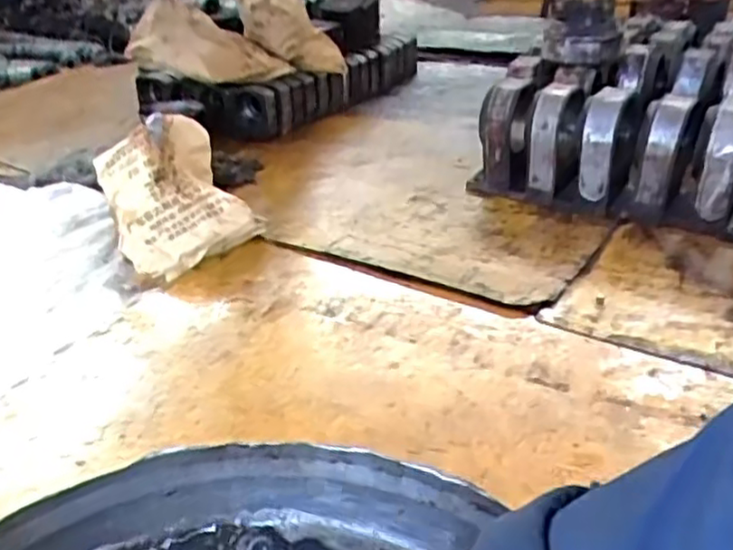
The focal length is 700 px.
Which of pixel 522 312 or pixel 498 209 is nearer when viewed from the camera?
pixel 522 312

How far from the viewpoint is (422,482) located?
58.0 centimetres

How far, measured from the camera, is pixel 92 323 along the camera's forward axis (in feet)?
4.88

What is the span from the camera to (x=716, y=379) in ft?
4.28

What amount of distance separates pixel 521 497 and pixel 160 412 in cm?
61.6

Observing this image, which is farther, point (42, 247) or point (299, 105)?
point (299, 105)

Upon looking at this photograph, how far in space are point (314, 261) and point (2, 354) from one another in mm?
737

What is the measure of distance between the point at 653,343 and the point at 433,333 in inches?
17.49

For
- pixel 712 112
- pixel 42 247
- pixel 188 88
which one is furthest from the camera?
pixel 188 88

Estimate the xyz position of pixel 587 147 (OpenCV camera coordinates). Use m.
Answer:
(0.653, -0.375, 2.058)

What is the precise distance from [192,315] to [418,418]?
0.59 m

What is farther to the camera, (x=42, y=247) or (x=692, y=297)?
(x=42, y=247)

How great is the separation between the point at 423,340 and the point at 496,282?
286 mm

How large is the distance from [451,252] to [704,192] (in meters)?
0.68

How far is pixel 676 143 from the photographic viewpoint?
6.264ft

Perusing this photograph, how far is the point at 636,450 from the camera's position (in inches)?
43.31

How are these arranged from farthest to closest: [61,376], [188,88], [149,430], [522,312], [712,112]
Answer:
[188,88] → [712,112] → [522,312] → [61,376] → [149,430]

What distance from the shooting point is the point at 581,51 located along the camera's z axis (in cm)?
266.5

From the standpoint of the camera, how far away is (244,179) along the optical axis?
2134 millimetres

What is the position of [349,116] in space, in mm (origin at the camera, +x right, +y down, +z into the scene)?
(-67, -637, 2799)

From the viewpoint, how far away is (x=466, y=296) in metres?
1.56

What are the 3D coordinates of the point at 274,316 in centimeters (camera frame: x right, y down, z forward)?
(-18.6, 8.3, 141.3)

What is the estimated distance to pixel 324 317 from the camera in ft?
4.86
